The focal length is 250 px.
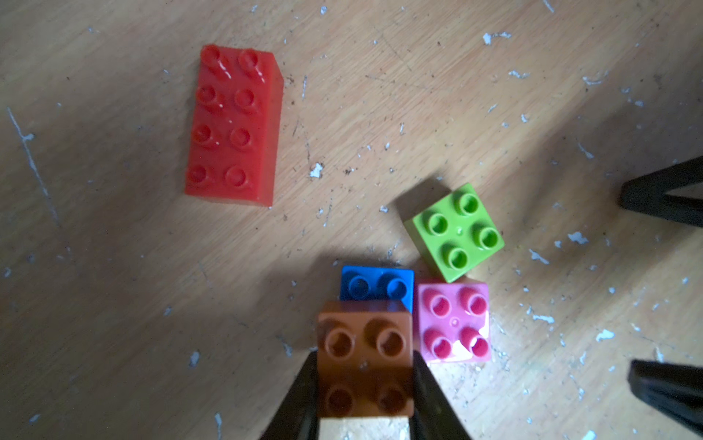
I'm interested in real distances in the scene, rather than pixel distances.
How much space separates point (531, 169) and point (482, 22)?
0.08 metres

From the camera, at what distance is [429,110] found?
131mm

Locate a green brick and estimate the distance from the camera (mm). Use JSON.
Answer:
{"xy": [456, 231], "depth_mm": 108}

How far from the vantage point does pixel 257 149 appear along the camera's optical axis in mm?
104

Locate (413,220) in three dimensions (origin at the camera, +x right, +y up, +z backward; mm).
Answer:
(24, 1, -108)

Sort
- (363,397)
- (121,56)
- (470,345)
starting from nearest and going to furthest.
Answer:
(363,397)
(470,345)
(121,56)

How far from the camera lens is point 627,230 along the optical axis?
0.13m

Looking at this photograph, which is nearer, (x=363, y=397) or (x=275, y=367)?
(x=363, y=397)

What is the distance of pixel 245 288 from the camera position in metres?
0.12

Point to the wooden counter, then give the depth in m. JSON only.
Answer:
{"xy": [114, 305], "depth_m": 0.115}

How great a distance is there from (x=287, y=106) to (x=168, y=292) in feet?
0.34

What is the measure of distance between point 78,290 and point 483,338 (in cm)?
18.3

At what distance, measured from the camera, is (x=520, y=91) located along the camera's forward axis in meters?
0.14

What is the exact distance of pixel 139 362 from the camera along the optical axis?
0.374 feet

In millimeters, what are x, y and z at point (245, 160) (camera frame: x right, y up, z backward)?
(-48, 24, -104)

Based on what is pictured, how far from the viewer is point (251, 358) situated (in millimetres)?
117

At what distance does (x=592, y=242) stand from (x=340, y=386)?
148 mm

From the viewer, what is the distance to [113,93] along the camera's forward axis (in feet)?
0.40

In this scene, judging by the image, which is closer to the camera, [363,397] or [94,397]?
[363,397]
